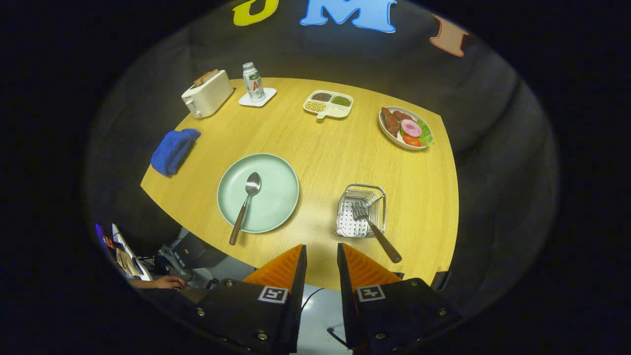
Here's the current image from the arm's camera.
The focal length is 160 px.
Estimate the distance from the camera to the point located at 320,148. Approximately 42.9 centimeters.
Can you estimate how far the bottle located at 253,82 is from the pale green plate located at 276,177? Around 42.1 centimeters, point to point.
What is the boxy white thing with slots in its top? A toaster
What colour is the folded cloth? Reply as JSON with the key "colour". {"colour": "blue"}
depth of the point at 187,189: Maybe 36.3 centimeters.
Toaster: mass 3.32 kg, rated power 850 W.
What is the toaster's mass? 3.32 kg
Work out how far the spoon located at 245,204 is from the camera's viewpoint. Roughly 32.5 centimeters.
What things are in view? A table holds a toaster, a bottle, a folded cloth, a divided food tray, plates, a spoon and a wire basket with a utensil in it.
